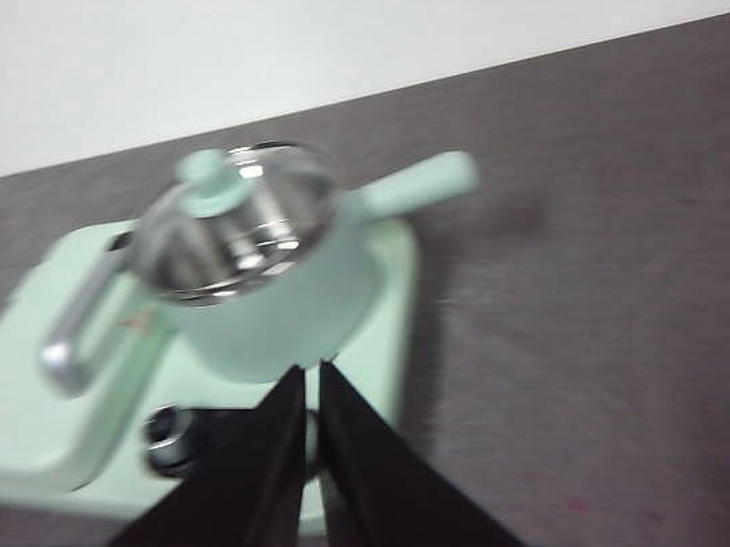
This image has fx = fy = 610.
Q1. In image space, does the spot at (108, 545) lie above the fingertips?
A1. no

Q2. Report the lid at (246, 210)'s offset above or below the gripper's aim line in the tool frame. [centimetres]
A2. 5.4 cm down

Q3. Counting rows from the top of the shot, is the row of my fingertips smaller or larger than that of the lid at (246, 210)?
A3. larger

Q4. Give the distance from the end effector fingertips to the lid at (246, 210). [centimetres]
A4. 28.0 cm

